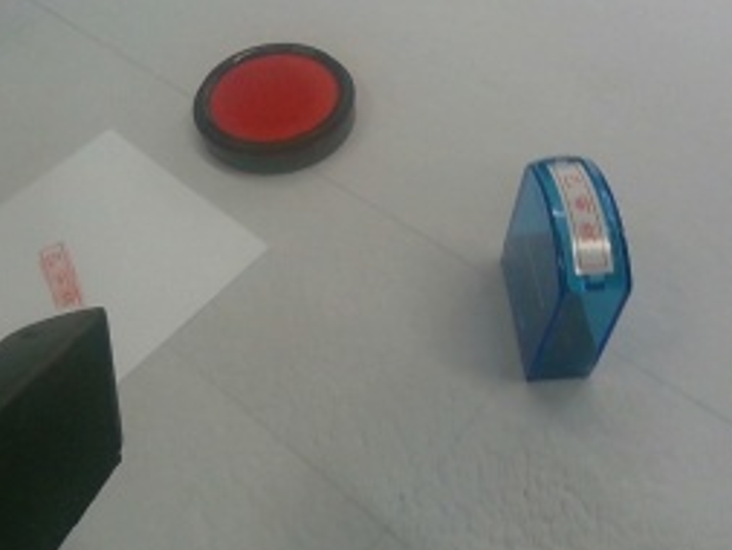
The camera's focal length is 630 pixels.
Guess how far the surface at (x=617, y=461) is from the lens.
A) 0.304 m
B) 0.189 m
B)
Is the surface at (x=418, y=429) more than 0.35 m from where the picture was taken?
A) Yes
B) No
B)
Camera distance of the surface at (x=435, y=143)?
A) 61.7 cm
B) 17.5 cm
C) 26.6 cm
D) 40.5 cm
C)
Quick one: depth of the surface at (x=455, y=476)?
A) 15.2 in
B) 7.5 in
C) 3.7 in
B)
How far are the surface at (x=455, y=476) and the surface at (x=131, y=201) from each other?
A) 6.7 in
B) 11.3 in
A)
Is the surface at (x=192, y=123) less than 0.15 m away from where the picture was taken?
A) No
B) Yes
A)
